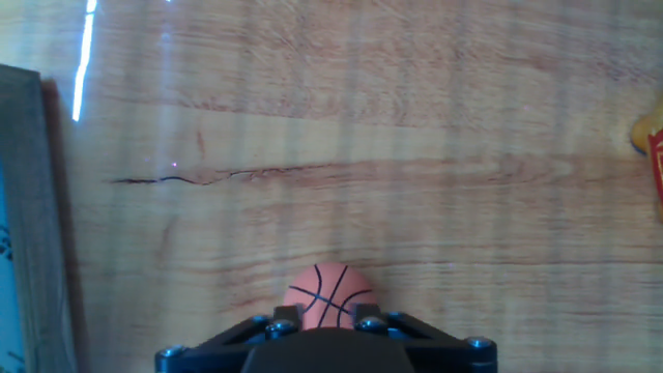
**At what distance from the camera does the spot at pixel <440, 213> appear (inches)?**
13.7

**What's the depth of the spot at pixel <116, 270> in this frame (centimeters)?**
33.5

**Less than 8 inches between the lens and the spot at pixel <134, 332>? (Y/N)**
N.

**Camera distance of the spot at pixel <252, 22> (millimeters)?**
354

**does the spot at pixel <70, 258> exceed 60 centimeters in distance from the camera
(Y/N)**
N.

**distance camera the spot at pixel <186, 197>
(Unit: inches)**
13.4

